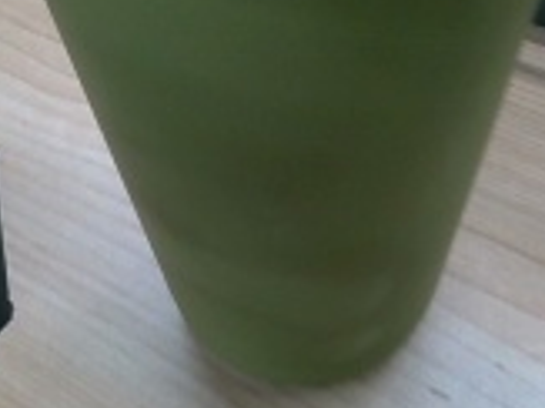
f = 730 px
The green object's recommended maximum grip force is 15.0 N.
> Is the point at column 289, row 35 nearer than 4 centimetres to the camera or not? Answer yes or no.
no
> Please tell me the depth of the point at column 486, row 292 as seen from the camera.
The camera is 19.6 centimetres from the point at column 486, row 292.
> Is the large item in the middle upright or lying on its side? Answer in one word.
Upright
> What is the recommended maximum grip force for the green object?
15.0 N
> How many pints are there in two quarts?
Four pints
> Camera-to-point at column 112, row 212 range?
Approximately 21.3 centimetres.
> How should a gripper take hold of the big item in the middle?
Gently, by its opposite sides
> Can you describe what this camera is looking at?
A green, tapered object that looks like a cup or similar container stands on a pale wood-grain surface, filling most of the view. Small parts of dark objects show at the left edge and the upper right corner. The picture is somewhat blurry.
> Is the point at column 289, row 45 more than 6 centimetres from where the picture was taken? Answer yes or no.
yes
